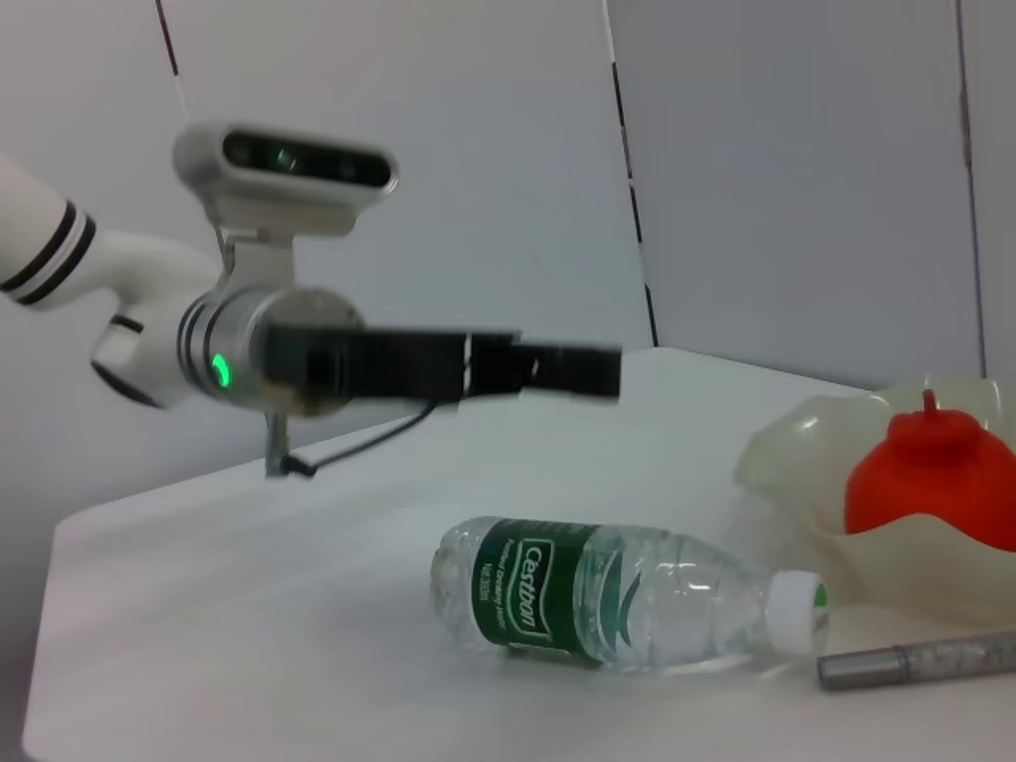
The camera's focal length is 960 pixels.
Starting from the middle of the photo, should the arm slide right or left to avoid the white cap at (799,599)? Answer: left
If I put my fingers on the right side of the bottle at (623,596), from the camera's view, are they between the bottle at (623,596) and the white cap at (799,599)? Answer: yes
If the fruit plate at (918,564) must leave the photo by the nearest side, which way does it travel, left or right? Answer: right
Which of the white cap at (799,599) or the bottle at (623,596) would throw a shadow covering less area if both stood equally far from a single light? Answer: the white cap
